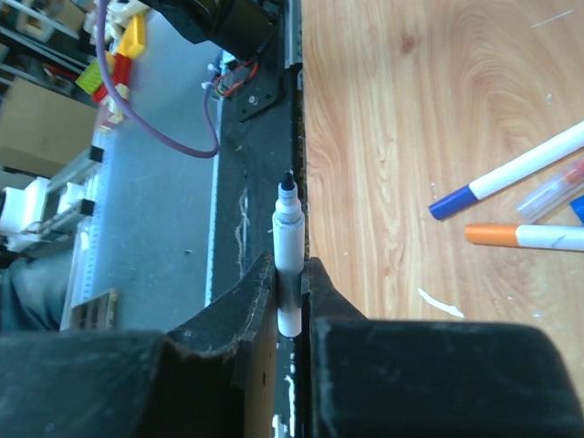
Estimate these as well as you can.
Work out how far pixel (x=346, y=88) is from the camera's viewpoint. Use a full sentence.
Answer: In this image, the depth of pixel (x=346, y=88) is roughly 14 inches.
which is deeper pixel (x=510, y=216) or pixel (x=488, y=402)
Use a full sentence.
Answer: Between pixel (x=510, y=216) and pixel (x=488, y=402), the one lying at greater depth is pixel (x=510, y=216).
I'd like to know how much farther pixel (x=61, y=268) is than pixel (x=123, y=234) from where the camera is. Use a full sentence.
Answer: The depth gap between pixel (x=123, y=234) and the farther pixel (x=61, y=268) is 8 inches.
